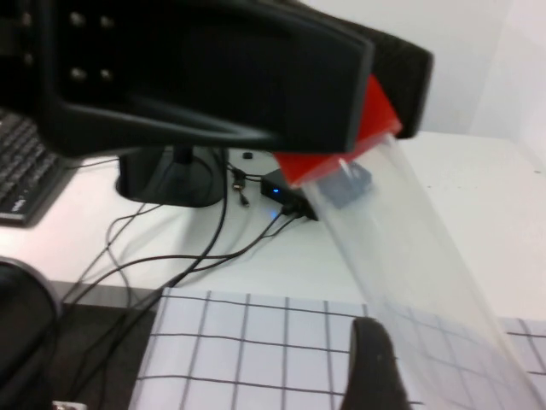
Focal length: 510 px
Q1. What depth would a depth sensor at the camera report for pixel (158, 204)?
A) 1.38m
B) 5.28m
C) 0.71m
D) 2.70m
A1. C)

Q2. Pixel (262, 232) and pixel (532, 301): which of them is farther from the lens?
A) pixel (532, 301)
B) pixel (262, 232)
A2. B)

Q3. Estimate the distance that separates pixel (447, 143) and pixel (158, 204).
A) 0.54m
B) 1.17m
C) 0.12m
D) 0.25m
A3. A)

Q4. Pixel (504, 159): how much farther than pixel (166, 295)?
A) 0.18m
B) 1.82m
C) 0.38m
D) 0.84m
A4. C)

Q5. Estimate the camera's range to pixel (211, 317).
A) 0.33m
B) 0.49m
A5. B)

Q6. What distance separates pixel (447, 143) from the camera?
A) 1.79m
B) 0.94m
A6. B)

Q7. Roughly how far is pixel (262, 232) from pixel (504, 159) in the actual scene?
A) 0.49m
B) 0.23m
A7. A)

